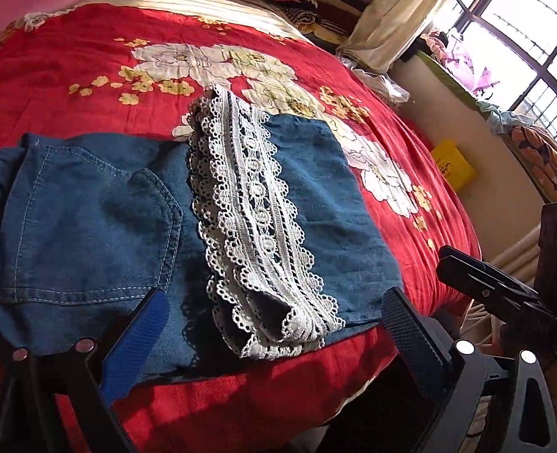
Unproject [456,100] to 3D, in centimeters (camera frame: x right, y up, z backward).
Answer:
(115.9, 80.1, -128.6)

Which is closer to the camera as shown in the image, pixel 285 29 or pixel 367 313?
pixel 367 313

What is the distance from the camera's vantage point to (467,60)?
1.346 metres

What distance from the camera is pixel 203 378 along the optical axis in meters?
0.137

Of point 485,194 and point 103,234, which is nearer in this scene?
point 103,234

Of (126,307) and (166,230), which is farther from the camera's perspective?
(166,230)

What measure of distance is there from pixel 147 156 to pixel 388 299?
18.4 cm

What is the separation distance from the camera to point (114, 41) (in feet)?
0.918

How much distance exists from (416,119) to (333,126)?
1576mm

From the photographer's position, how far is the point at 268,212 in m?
0.184

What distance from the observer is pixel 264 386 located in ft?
0.502

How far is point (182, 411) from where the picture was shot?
0.404 feet

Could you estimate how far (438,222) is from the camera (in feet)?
1.165

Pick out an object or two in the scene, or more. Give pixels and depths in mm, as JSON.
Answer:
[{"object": "pants", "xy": [101, 218], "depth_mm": 138}]

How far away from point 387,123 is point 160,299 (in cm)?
50.8

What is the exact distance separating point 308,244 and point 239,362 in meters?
0.097

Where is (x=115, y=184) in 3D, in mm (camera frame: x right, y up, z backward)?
(-112, 28, -156)

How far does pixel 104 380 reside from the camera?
0.179 feet
